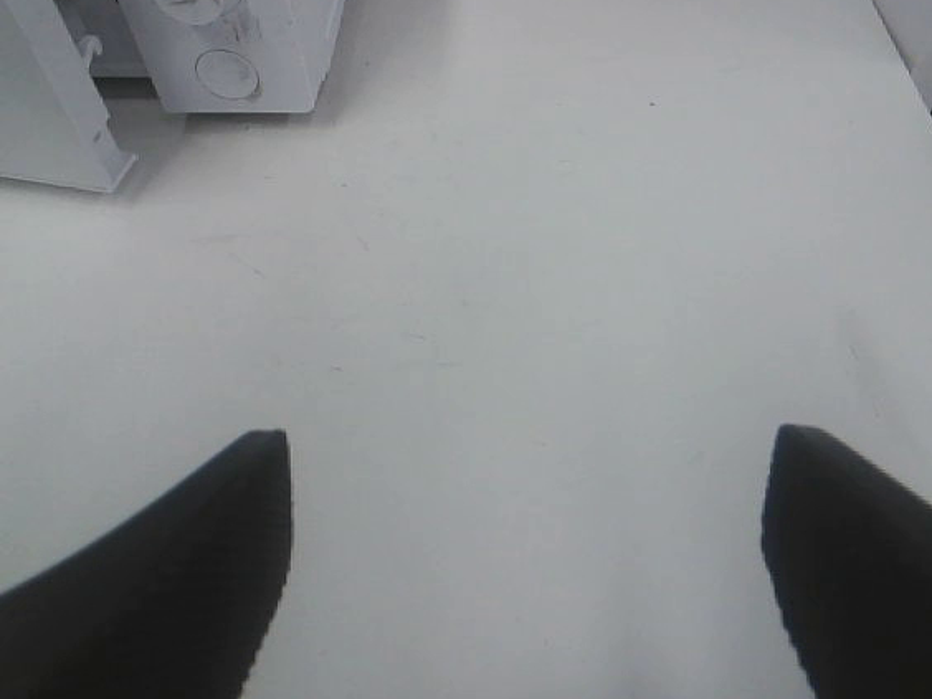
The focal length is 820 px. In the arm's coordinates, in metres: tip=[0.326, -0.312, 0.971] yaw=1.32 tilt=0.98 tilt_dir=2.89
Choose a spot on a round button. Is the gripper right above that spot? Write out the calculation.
Round button: at (225, 73)
Spot straight below the gripper: below the image
Offset right in the image ≈ -0.168 m
Offset up in the image ≈ 0.336 m
Image right, in the arm's axes = (cos(yaw), sin(yaw)) = (cos(1.32), sin(1.32)) = (0.248, 0.969)
Image up, in the arm's axes = (-sin(yaw), cos(yaw)) = (-0.969, 0.248)
Move = offset right * image right + offset up * image up = -0.168 * (0.248, 0.969) + 0.336 * (-0.969, 0.248) = (-0.367, -0.079) m
Goal = tip + move = (0.326, -0.312) + (-0.367, -0.079) = (-0.041, -0.391) m
Distance to move = sqrt((-0.367)^2 + (-0.079)^2) = 0.375 m
Lined up (within 0.02 m)? 0.375 >= 0.02, so no
